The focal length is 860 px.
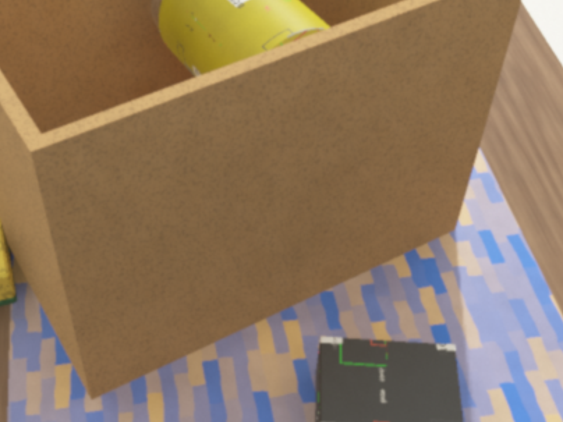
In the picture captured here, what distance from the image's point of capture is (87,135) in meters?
0.405

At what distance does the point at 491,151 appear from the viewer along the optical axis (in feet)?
2.397

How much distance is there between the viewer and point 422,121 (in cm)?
55.1

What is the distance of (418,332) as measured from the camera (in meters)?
0.601

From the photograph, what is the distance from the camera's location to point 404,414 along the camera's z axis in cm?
50.9

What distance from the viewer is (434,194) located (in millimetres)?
616

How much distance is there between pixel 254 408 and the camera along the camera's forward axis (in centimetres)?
55.3

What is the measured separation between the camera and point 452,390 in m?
0.522

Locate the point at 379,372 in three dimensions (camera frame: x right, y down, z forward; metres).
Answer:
(0.059, 0.098, 0.528)

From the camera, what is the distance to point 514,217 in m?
0.680

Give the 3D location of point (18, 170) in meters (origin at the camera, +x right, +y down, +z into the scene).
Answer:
(-0.138, -0.022, 0.447)
